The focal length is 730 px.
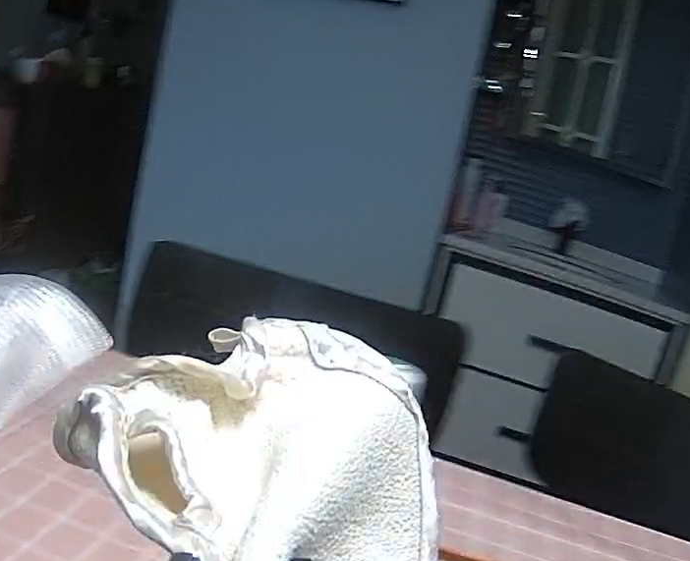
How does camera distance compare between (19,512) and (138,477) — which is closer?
(138,477)

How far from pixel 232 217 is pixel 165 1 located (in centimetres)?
266.5

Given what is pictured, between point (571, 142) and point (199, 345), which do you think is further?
point (571, 142)

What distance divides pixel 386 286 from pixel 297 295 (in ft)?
4.190

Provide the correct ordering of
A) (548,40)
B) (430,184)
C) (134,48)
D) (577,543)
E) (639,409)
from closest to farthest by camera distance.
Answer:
(577,543) → (639,409) → (430,184) → (548,40) → (134,48)

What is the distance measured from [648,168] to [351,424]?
8.511ft

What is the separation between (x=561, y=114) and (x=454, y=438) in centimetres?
120.2

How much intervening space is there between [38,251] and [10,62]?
904 millimetres

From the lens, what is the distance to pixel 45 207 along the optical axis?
125.85 inches

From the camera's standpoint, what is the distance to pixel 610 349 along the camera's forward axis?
209.5cm

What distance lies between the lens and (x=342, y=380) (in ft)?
0.600

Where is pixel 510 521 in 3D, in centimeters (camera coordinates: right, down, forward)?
(16.6, 22.9, 68.1)

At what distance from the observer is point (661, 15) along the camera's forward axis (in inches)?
92.83

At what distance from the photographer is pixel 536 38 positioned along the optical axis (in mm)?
2472

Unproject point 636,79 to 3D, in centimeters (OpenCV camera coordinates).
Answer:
(104.6, -74.4, 243.0)

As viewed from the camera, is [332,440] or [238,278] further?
[238,278]

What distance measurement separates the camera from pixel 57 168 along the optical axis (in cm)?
319.9

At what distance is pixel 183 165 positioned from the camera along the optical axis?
7.278 ft

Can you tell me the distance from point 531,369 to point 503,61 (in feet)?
3.565

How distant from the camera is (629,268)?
2.549 metres

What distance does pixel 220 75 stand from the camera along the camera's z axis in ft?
7.021

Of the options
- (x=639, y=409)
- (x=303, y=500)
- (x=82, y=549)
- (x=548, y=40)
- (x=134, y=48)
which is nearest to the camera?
(x=303, y=500)

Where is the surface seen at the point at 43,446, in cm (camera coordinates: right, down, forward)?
(-26.7, 14.3, 60.3)
